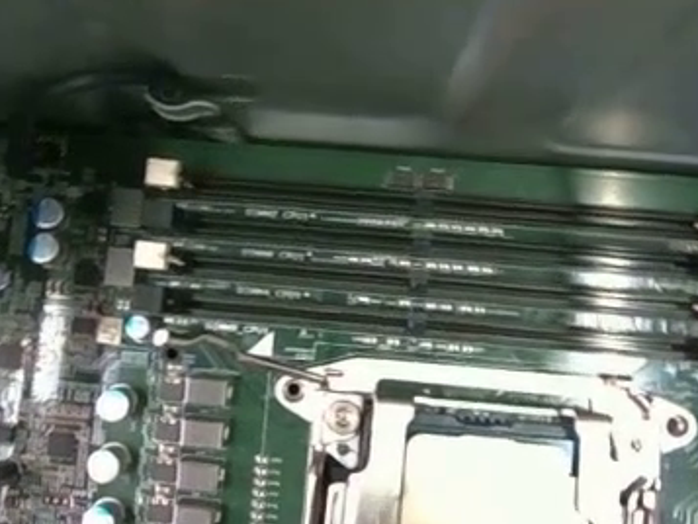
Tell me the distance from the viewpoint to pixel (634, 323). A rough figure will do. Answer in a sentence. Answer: Its depth is about 0.20 metres.
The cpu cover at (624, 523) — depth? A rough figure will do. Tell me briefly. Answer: Looks like 0.20 metres.
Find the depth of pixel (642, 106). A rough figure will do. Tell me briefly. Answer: Estimated at 0.17 metres.
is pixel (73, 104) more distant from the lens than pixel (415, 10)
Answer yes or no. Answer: yes
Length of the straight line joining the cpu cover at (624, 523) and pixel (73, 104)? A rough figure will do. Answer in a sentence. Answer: They're about 0.17 metres apart.
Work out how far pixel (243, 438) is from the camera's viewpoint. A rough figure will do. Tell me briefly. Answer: Roughly 0.20 metres.
